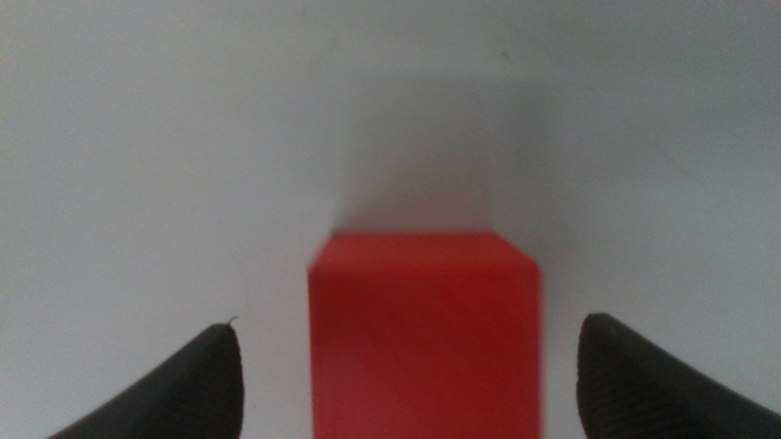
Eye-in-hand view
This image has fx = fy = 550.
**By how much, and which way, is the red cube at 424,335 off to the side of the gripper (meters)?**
0.002 m right.

